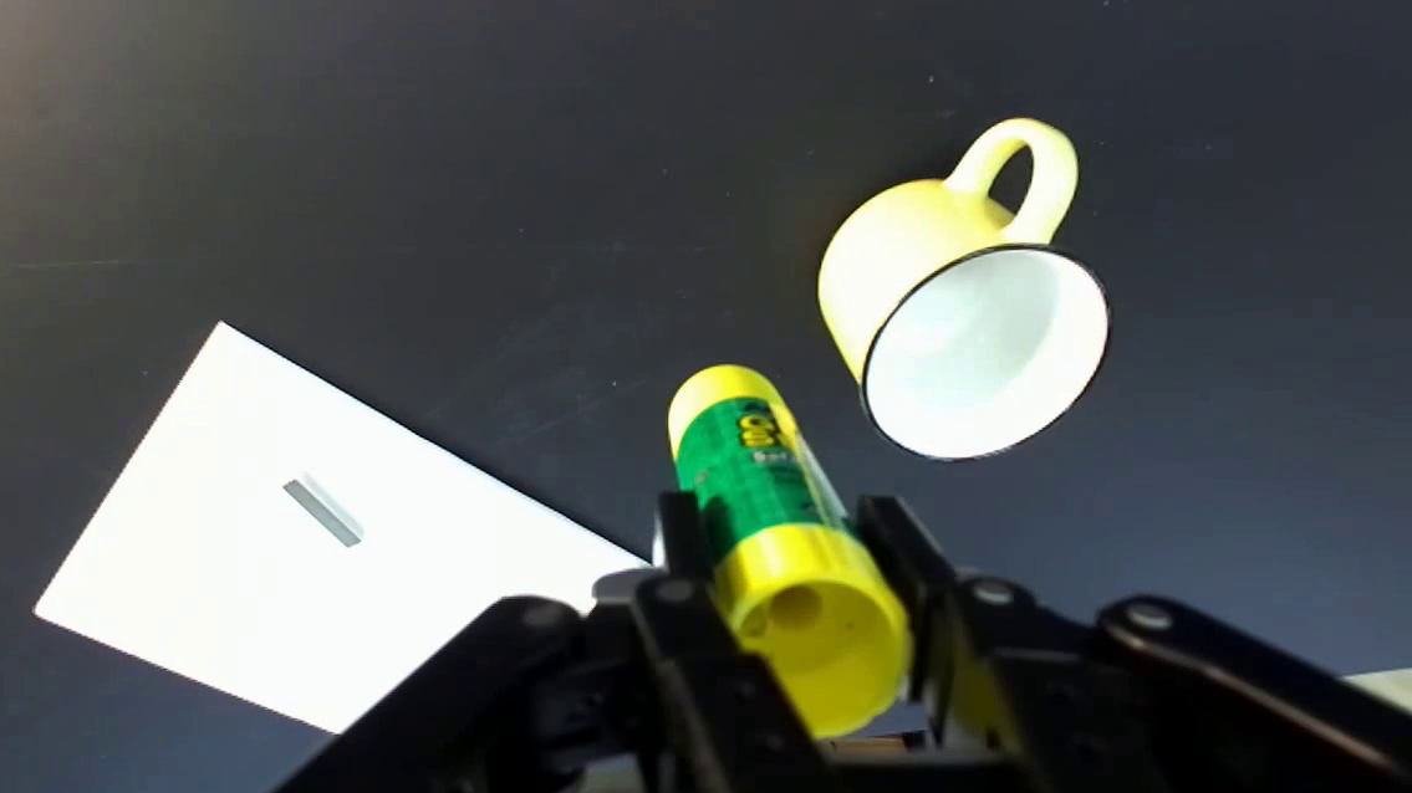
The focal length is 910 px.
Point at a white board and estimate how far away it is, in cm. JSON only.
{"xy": [209, 579], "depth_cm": 48.5}
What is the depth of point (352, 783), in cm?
8.9
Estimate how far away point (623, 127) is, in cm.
37.2
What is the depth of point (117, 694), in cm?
53.5
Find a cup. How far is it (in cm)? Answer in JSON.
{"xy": [967, 312], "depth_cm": 41.8}
